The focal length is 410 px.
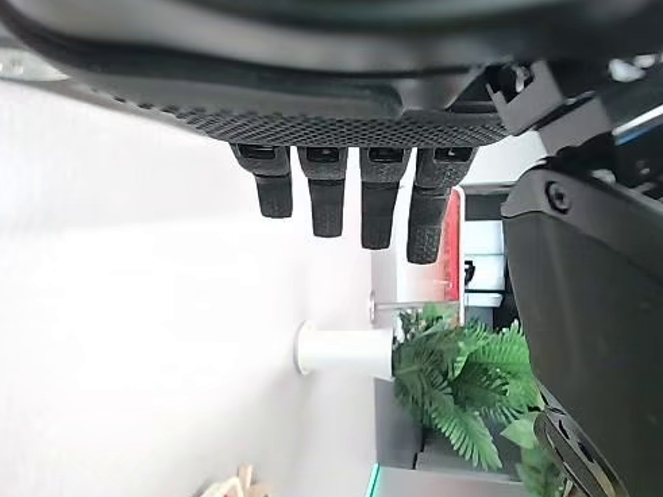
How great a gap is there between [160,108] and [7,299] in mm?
832

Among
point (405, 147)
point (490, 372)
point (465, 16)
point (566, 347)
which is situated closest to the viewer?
point (465, 16)

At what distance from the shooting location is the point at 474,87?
7.3 cm

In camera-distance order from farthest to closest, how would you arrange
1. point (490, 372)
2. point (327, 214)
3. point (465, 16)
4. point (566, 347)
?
point (490, 372)
point (327, 214)
point (566, 347)
point (465, 16)

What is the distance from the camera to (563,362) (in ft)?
0.247

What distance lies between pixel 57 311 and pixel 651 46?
0.944 meters

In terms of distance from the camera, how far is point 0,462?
2.230 ft

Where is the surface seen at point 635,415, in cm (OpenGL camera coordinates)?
(4.9, -2.7, -6.3)

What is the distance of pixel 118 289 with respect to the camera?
94.5 centimetres

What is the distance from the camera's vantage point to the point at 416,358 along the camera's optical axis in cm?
162.7

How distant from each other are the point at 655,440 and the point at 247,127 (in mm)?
92

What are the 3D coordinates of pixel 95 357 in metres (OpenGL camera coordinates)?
(-0.493, -0.229, -0.875)

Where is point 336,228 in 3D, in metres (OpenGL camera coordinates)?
(0.003, 0.008, -0.179)

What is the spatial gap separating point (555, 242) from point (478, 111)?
0.101ft

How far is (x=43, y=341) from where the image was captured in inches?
30.32

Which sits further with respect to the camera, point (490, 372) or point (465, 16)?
point (490, 372)

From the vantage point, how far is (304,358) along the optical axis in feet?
6.098

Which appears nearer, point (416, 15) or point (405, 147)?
point (416, 15)

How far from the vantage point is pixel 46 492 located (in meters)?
0.752

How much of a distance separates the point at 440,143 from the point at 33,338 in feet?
2.877

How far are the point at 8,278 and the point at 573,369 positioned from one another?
0.871 m

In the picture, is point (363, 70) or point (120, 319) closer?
point (363, 70)

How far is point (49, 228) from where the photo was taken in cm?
79.3
